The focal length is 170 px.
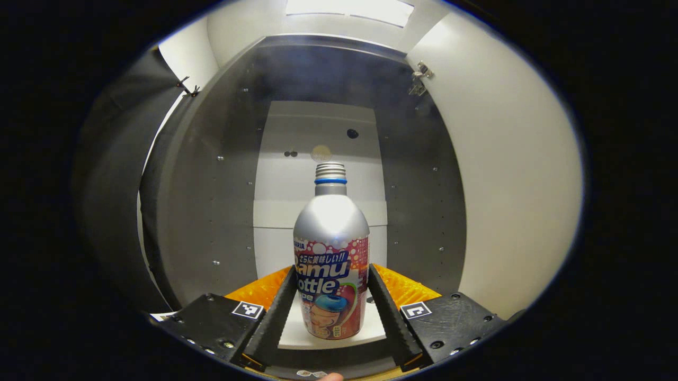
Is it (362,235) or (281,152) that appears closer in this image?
(362,235)

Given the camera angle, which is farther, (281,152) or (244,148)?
(281,152)

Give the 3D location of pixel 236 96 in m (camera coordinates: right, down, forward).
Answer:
(-0.162, -0.174, 0.195)

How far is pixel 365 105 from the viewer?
19.00 inches

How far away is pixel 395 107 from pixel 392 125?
55 mm

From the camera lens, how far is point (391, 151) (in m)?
0.403

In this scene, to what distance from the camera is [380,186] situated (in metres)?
0.449

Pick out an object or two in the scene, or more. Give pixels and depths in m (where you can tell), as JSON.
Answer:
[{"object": "white cabinet shelf", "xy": [371, 330]}, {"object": "silver bottle", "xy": [331, 222], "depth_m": 0.106}, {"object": "open door", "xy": [508, 174]}]

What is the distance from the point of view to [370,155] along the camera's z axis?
464 millimetres

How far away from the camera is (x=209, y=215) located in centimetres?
16.7

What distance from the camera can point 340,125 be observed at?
0.465 m

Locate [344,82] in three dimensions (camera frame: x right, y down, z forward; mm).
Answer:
(19, -329, 363)

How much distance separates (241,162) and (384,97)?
0.422 meters

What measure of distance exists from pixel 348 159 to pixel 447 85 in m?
0.321

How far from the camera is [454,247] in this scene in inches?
7.59

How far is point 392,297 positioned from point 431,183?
236 millimetres

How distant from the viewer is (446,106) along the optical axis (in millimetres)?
194

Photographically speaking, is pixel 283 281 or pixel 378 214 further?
pixel 378 214
